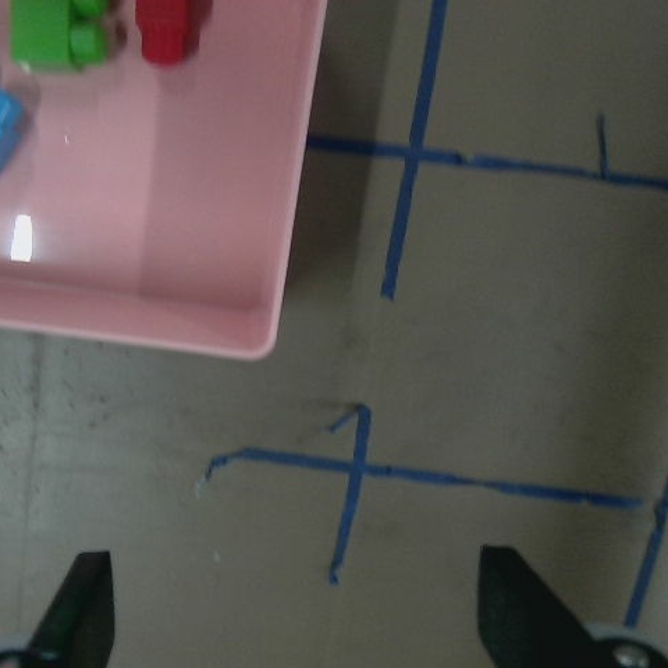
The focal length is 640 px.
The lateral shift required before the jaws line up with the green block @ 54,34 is 13.4 cm to the left.
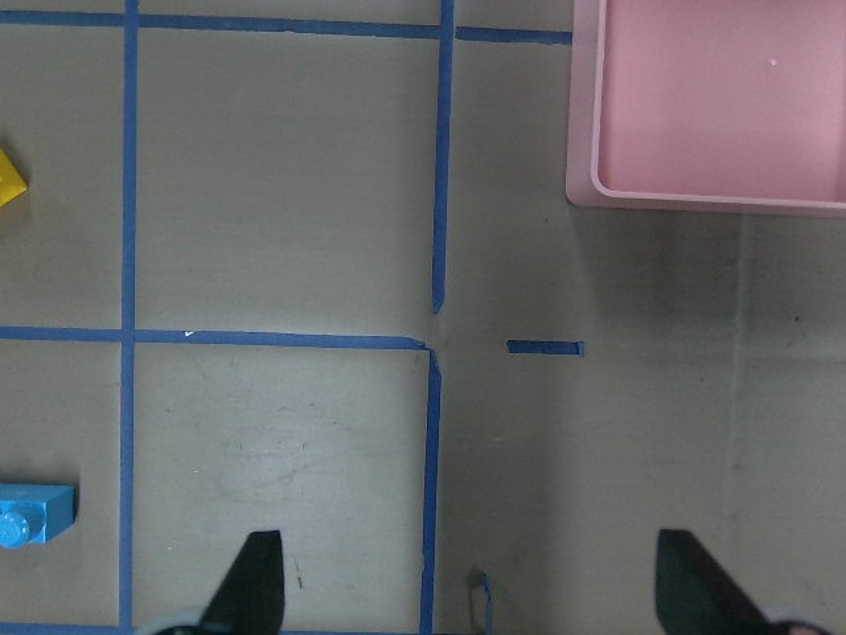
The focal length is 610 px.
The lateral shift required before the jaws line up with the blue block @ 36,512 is 29.6 cm to the left.
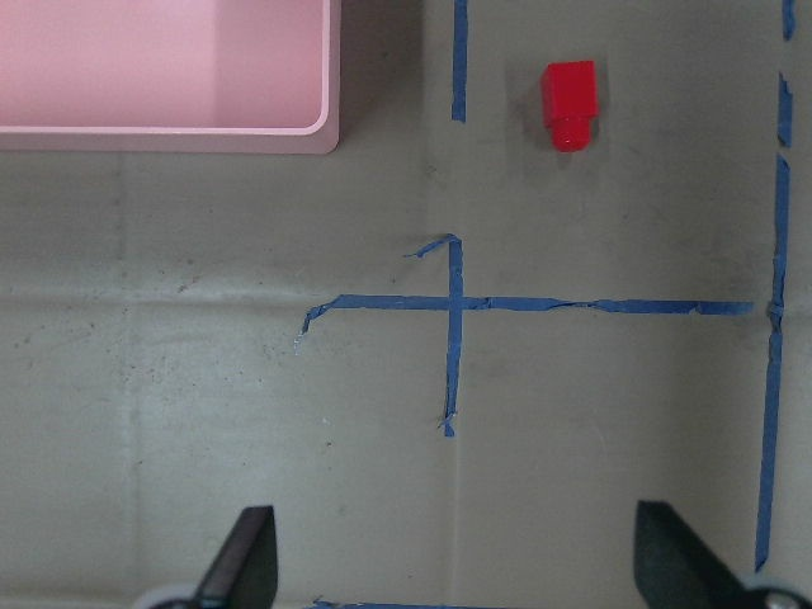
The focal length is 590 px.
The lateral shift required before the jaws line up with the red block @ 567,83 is 9.6 cm to the right.
